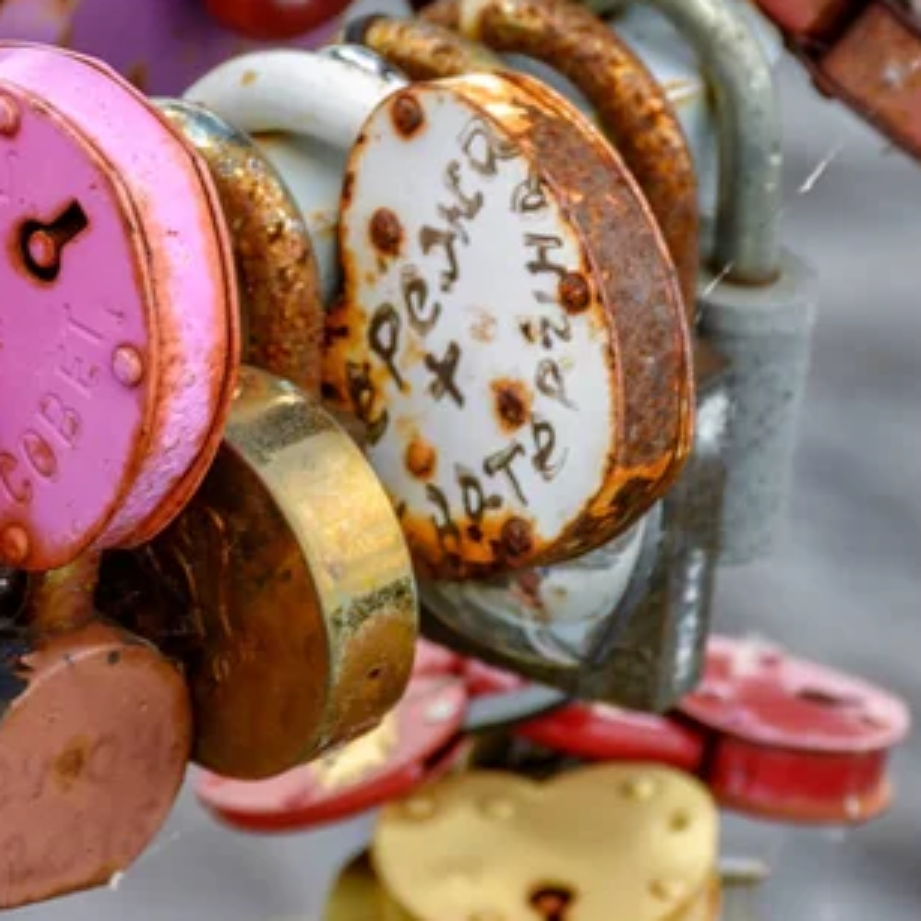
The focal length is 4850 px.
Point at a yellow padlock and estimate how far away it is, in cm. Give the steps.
Position in the image: (550, 889)
Edges: (382, 904), (715, 874)
Apparent size = sqrt((715 - 382)**2 + (904 - 874)**2) = 334 px
Real size ~ 6.0 cm
Depth = focal length * real size / apparent size = 4850 * 6.0 / 334 = 87.1 cm
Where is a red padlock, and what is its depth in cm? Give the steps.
Position in the image: (793, 736)
Edges: (697, 688), (889, 784)
Apparent size = sqrt((889 - 697)**2 + (784 - 688)**2) = 215 px
Real size ~ 4.3 cm
Depth = focal length * real size / apparent size = 4850 * 4.3 / 215 = 97.0 cm
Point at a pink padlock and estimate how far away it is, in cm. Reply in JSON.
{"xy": [49, 292], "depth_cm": 59.6}
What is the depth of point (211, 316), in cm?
59.6
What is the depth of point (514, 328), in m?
0.641
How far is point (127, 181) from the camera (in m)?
0.589
